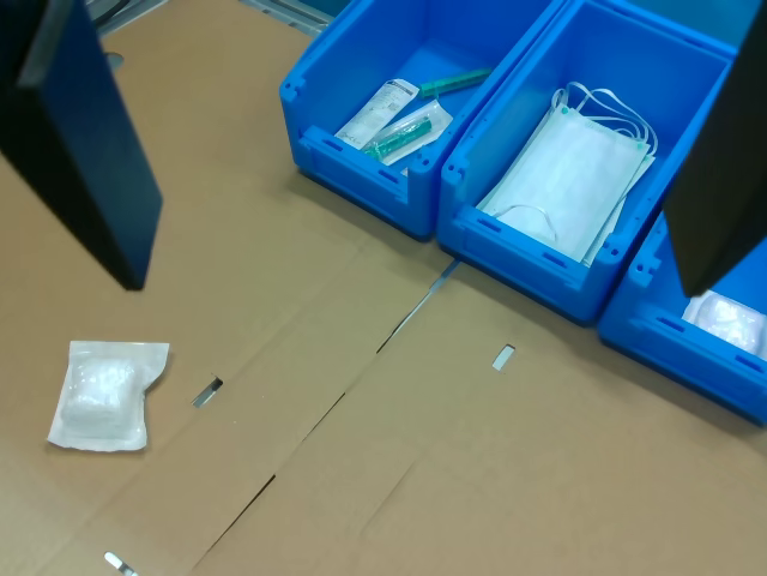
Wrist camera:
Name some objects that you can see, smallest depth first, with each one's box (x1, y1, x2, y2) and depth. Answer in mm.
1. white gauze packet: [48, 341, 169, 451]; 504 mm
2. blue plastic bin: [598, 216, 767, 425]; 555 mm
3. white gauze packet: [682, 290, 767, 359]; 602 mm
4. blue plastic bin: [437, 1, 736, 324]; 647 mm
5. white face mask: [481, 83, 657, 262]; 676 mm
6. blue plastic bin: [280, 0, 564, 240]; 688 mm
7. packaged green syringe: [363, 116, 433, 161]; 689 mm
8. white gauze packet: [336, 79, 418, 149]; 723 mm

